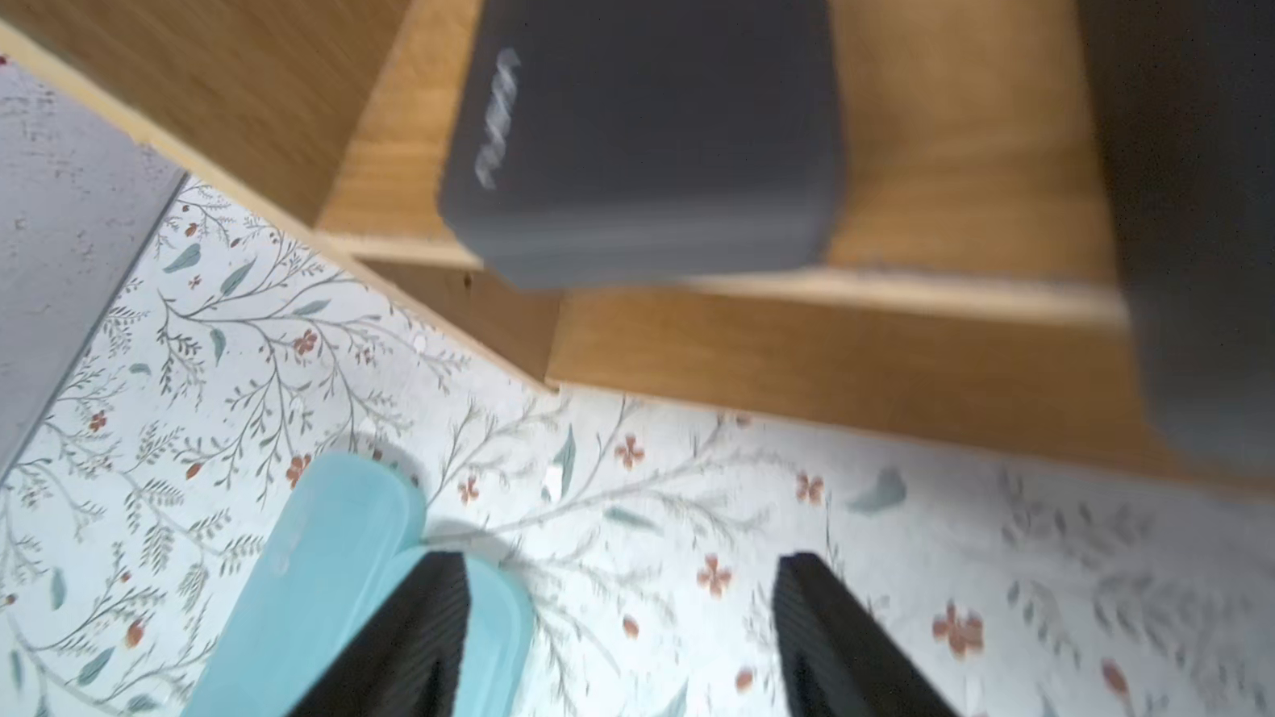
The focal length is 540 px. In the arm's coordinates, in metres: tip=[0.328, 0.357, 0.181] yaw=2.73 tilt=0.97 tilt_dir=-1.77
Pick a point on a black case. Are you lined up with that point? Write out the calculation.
Black case: pixel (643, 158)
Going straight down, the gripper lands at: (729, 586)
Gap right in the picture ≈ 0.014 m (measured in the arm's xy plane; from this camera angle, the point appears left of the landing spot)
Gap up in the picture ≈ 0.060 m
Picture right, in the arm's axes = (cos(yaw), sin(yaw)) = (cos(2.73), sin(2.73)) = (-0.916, 0.400)
Picture up, in the arm's axes = (-sin(yaw), cos(yaw)) = (-0.400, -0.916)
Move = gap right × picture right + gap up × picture up = 0.014 × (-0.916, 0.400) + 0.060 × (-0.400, -0.916) = (-0.037, -0.049) m
Goal = tip + move = (0.328, 0.357) + (-0.037, -0.049) = (0.291, 0.308) m
Distance to move = √((-0.037)² + (-0.049)²) = 0.061 m
Lined up (within 0.02 m)? 0.061 ≥ 0.02, so no
